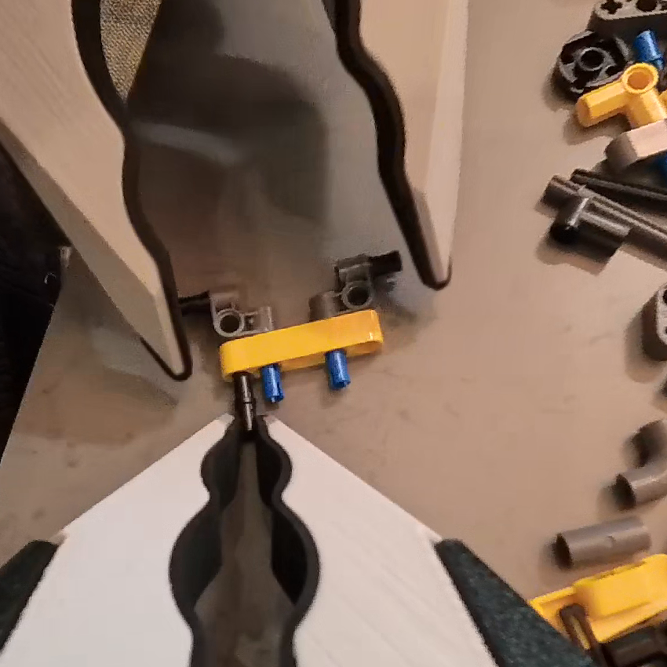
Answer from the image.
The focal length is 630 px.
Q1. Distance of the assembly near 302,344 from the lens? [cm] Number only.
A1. 15.5

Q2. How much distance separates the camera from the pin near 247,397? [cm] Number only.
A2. 15.3

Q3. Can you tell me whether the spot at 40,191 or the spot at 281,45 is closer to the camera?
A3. spot at 40,191

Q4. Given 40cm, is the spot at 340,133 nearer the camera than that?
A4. Yes.

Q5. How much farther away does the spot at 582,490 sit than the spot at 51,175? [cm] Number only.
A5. 2.0

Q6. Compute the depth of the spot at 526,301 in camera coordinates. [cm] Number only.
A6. 16.5

